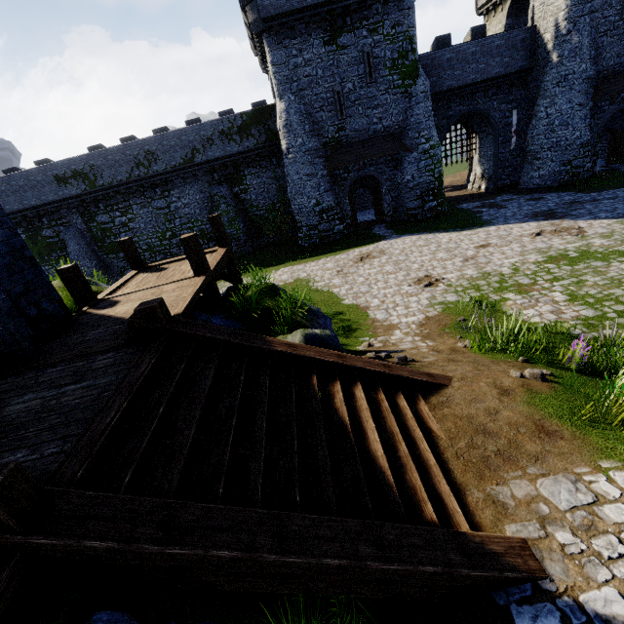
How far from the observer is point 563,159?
77.7ft

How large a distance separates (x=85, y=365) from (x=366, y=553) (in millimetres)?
4514

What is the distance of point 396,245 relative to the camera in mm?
19172

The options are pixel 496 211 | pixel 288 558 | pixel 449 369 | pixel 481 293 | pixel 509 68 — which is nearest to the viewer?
pixel 288 558

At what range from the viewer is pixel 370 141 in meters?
22.7

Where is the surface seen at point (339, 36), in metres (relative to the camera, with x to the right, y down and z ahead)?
(1.80, -17.82, 20.19)

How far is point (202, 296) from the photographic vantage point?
801cm

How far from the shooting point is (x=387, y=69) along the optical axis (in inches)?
833

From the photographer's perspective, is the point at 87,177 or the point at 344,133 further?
the point at 87,177

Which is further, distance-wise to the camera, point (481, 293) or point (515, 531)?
point (481, 293)

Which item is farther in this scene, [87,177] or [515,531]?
[87,177]

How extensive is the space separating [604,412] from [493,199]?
25141 millimetres

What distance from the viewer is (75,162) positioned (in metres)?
24.3

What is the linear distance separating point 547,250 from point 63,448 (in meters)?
17.1

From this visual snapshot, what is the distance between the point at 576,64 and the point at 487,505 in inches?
1211

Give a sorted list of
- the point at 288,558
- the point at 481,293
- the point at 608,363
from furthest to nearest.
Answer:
the point at 481,293
the point at 608,363
the point at 288,558

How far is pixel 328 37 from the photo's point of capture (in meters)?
20.2

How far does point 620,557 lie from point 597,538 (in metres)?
0.19

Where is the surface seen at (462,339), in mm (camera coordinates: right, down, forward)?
(4470, 825, 9258)

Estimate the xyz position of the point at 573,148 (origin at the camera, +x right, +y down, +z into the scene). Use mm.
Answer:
(19508, -12170, 23250)

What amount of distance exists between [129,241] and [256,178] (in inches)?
731

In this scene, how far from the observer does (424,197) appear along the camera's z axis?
2427cm

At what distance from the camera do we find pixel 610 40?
2145cm
